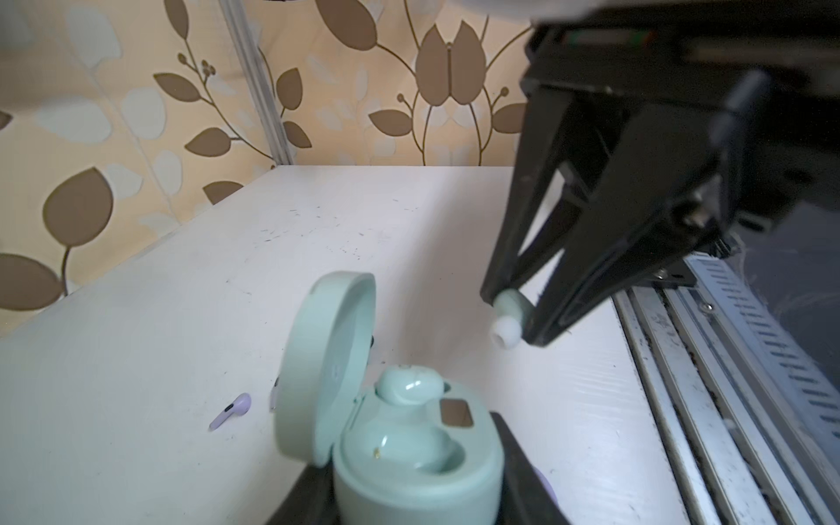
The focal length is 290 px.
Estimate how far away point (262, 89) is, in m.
0.72
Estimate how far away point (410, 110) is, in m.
0.69
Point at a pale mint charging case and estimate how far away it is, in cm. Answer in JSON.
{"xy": [398, 451], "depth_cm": 6.9}
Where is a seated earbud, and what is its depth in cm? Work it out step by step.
Pixel: (407, 385)
Opposite edges: (376, 385), (443, 385)
Apparent span = 443 - 376 = 67 px
True span ≈ 2.1 cm
Depth = focal length * true span / apparent span = 290 * 2.1 / 67 = 9.1 cm
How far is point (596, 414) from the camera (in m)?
0.23
